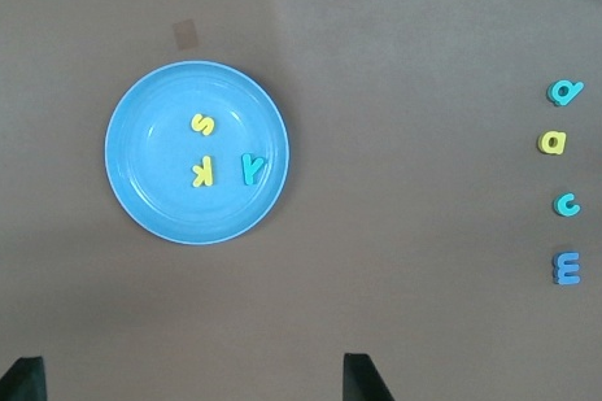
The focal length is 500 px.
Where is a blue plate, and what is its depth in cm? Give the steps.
Location: (196, 136)
Endpoints: (105, 153), (288, 153)
Size in pixels = 288 − 105 = 183 px
True size ≈ 19.7 cm
Depth = focal length × true size ÷ size in pixels = 500 × 19.7 ÷ 183 = 53.8 cm
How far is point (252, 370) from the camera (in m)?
0.590
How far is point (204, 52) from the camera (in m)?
0.551
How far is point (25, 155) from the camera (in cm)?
57.0
